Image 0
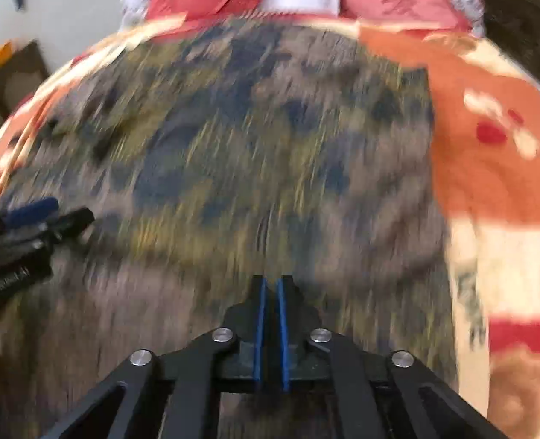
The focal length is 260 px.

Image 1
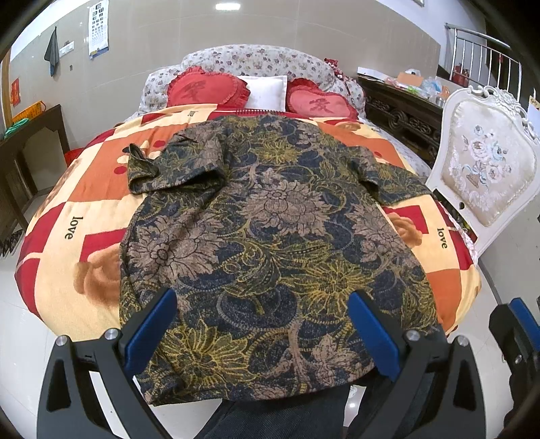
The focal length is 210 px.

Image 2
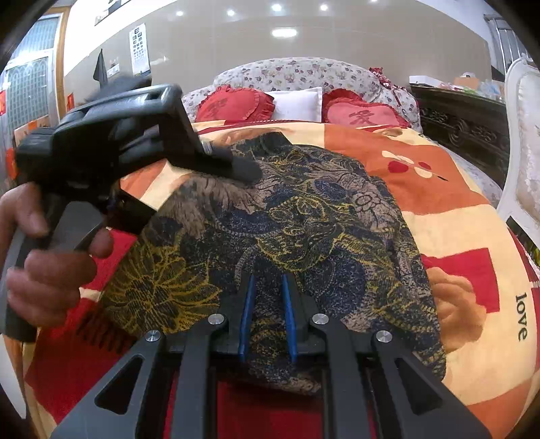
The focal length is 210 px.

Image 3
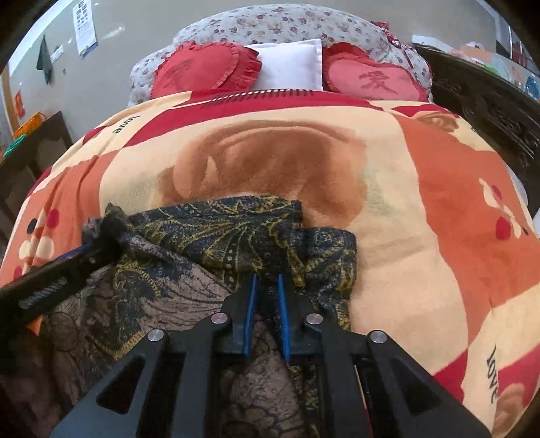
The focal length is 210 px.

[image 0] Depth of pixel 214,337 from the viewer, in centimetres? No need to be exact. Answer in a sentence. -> Looking through the camera, pixel 214,337 is about 8 cm away.
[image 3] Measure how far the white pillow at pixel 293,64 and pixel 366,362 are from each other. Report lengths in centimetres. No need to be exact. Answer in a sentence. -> The estimated distance from pixel 366,362 to the white pillow at pixel 293,64 is 70 cm.
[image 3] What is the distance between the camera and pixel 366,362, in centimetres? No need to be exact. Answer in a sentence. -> The range from the camera to pixel 366,362 is 6 cm.
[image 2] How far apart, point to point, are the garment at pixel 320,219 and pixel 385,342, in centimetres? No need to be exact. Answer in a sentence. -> The actual distance between the garment at pixel 320,219 and pixel 385,342 is close to 9 cm.
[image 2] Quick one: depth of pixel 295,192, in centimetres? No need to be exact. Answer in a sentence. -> Pixel 295,192 appears at a camera distance of 17 cm.
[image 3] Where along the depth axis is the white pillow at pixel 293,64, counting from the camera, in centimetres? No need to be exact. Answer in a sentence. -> The distance from the camera to the white pillow at pixel 293,64 is 49 cm.
